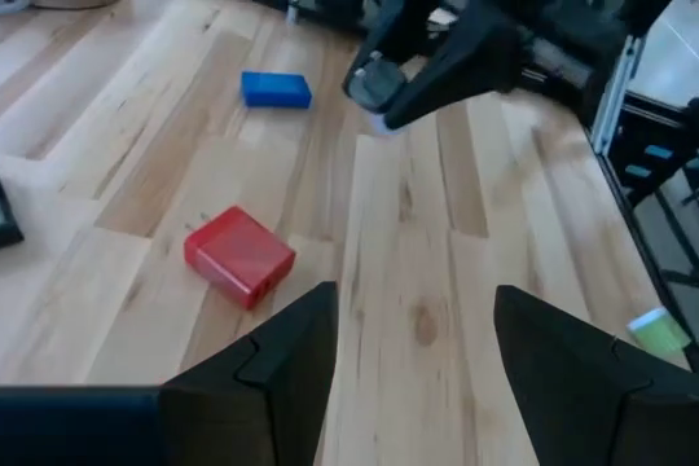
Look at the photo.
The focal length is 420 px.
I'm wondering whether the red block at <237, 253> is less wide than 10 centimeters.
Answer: Yes.
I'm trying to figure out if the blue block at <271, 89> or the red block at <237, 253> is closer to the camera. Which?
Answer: The red block.
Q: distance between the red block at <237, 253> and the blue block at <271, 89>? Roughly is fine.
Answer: 20 centimeters.
